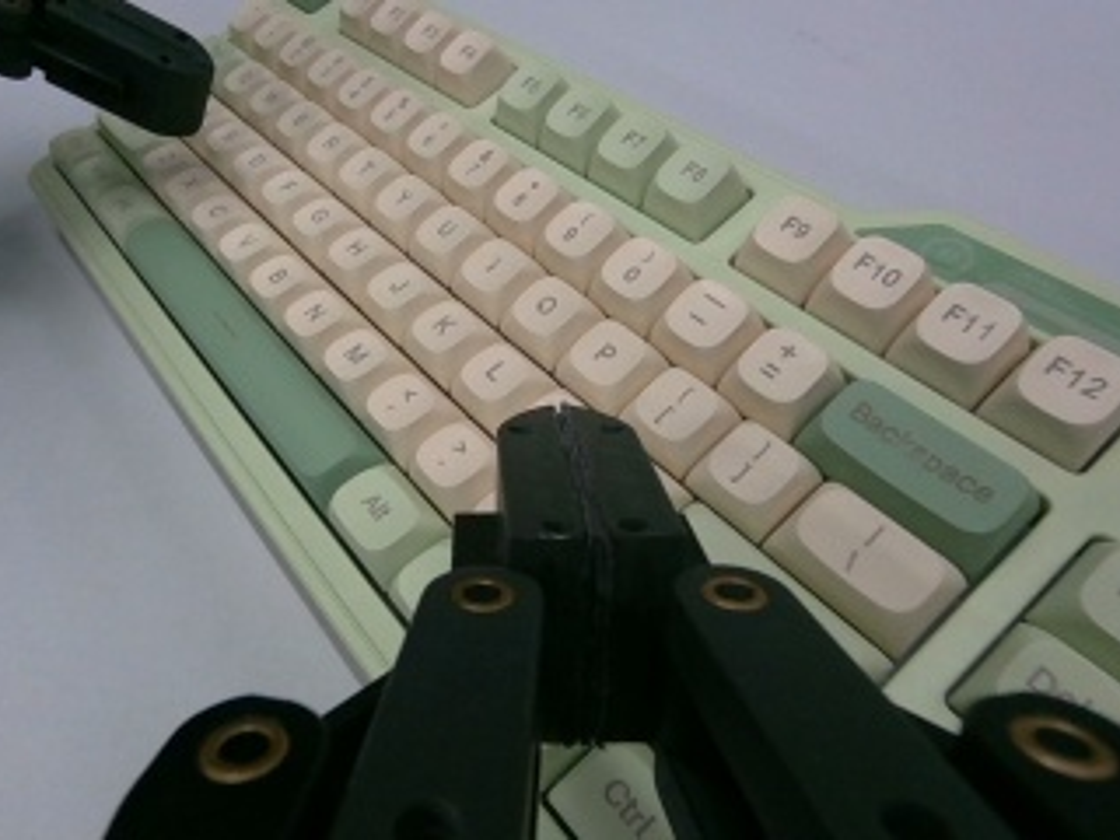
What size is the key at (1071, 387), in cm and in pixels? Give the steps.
True size ≈ 1.9 cm
Edges: (1035, 445), (1096, 348)
Apparent size = sqrt((1096 - 1035)^2 + (445 - 348)^2) = 115 px
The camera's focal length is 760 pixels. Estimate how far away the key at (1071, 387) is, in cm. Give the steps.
Depth = focal length * true size / apparent size = 760 * 1.9 / 115 = 12.6 cm
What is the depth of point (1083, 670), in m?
0.108
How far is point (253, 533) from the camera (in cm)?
18.5
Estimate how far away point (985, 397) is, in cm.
13.8
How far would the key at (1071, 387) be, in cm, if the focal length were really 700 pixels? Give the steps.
Depth = focal length * true size / apparent size = 700 * 1.9 / 115 = 11.6 cm
